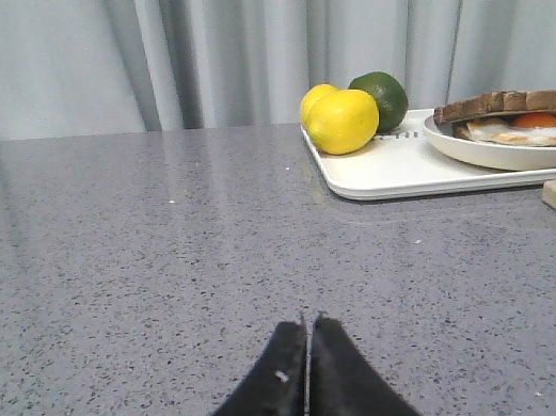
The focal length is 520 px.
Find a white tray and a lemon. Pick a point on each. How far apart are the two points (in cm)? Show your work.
White tray: pixel (397, 164), depth ≈ 50.4 cm
Lemon: pixel (343, 117), depth ≈ 51.2 cm
Gap in the image plane ≈ 7.0 cm
Depth gap = 51.2 - 50.4 = 0.8 cm
Distance = sqrt(gap in the image plane^2 + depth gap^2) = sqrt(7.0^2 + 0.8^2) = 7.0 cm
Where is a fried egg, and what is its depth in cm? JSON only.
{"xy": [535, 128], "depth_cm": 48.7}
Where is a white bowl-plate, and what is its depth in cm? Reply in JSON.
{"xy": [480, 154], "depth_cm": 45.0}
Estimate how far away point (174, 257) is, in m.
0.348
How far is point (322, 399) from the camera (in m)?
0.098
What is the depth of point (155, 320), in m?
0.280
